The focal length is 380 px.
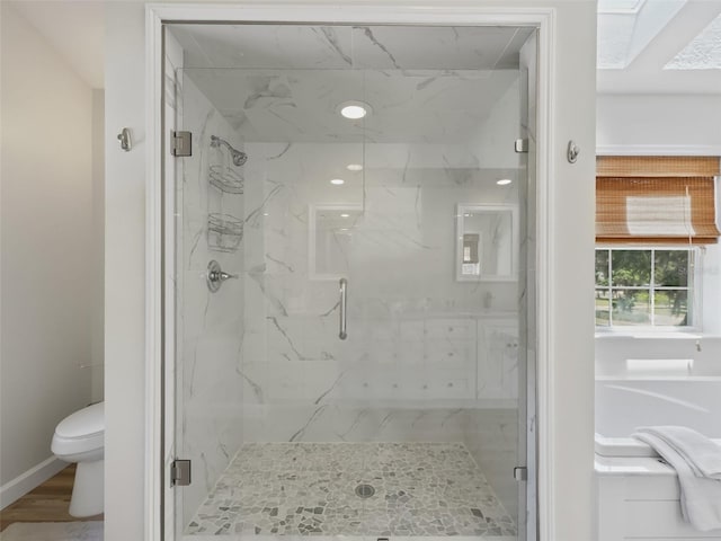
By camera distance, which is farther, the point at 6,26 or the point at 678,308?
the point at 678,308

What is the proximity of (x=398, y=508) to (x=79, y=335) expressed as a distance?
2429mm

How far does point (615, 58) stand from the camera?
2.19 m

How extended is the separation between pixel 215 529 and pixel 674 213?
129 inches

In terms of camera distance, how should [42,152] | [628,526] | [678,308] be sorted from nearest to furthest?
1. [628,526]
2. [42,152]
3. [678,308]

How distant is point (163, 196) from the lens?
1.49 m

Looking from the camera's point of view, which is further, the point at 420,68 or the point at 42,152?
the point at 42,152

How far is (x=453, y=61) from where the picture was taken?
1693 mm

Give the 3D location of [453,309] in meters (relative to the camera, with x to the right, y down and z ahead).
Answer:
(0.43, 0.18, 1.75)

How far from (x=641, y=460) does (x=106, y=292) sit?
7.15ft

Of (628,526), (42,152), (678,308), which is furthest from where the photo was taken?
(678,308)

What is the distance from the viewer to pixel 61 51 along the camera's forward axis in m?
2.38

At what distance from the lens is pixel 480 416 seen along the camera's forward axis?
1769 millimetres

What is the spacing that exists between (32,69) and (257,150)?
64.9 inches

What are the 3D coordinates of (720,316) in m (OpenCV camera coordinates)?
(2.47, 0.31, 2.62)

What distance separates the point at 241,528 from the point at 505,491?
1118 mm

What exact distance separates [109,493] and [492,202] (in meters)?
1.95

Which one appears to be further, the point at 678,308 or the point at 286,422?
the point at 678,308

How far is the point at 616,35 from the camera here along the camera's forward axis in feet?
6.79

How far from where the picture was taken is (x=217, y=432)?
172 centimetres

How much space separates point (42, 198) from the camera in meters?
2.30

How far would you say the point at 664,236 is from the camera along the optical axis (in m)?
2.60

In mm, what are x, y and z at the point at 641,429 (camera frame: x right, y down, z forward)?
(1197, 679, 1622)
